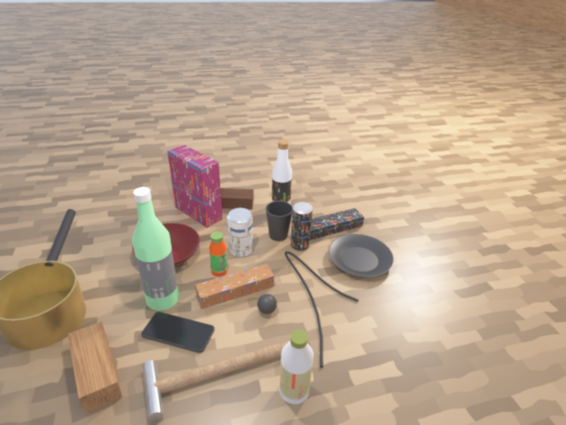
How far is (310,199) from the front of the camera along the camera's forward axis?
1.34 meters

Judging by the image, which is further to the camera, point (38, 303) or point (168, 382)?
point (38, 303)

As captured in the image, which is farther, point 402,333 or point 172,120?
point 172,120

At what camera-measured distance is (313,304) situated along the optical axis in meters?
0.96

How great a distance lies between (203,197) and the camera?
113.1cm

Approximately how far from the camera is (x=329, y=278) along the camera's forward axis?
1.04 m

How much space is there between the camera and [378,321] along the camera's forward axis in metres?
0.93

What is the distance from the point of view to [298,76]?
2448mm

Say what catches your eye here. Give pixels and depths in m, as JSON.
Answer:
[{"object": "bottle", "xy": [153, 256], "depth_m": 0.838}, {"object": "ball", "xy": [267, 304], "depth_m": 0.906}, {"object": "box", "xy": [336, 223], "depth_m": 1.170}]

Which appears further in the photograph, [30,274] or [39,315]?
[30,274]

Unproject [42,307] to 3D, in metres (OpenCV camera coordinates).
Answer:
(-0.551, 0.218, 0.920)

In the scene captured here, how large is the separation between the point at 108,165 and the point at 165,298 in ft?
2.51

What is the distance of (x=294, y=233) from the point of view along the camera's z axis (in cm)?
108.8

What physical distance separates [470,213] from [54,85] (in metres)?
2.13

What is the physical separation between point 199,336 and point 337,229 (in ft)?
1.69

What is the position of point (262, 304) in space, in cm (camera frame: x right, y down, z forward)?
(-4.7, 20.8, 90.8)

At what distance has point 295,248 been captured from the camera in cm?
111.4

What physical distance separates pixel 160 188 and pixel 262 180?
351mm
